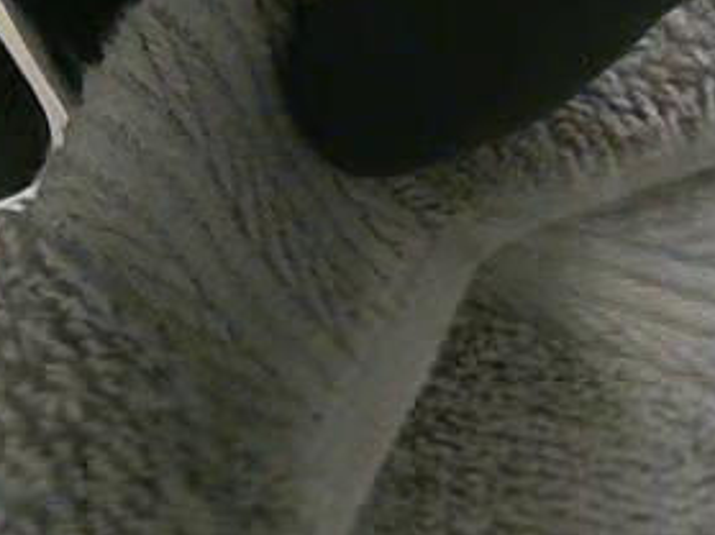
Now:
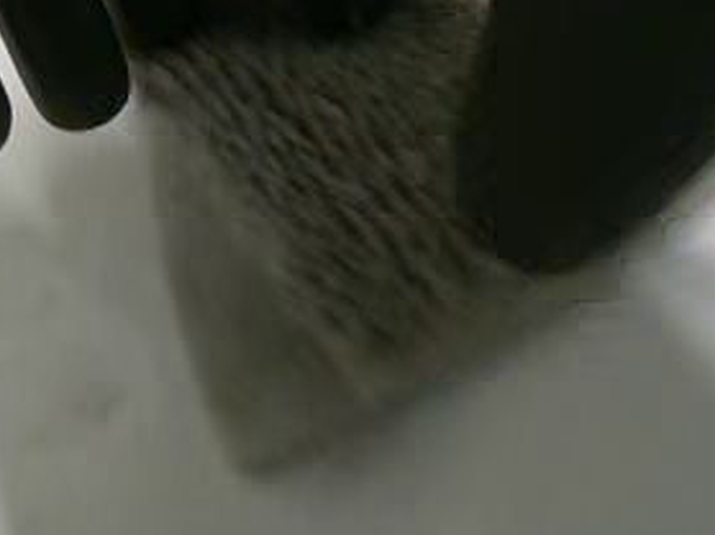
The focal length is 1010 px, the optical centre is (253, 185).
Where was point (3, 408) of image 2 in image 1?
out of view
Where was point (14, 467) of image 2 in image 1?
out of view
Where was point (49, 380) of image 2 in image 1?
out of view
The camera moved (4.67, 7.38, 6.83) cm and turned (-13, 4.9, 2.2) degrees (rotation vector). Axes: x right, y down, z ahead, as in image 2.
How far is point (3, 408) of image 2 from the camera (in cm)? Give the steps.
Same point in image 1: out of view, so can't triangulate
Depth ≈ 14.4 cm
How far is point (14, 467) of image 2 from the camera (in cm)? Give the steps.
Same point in image 1: out of view, so can't triangulate
Depth ≈ 13.5 cm
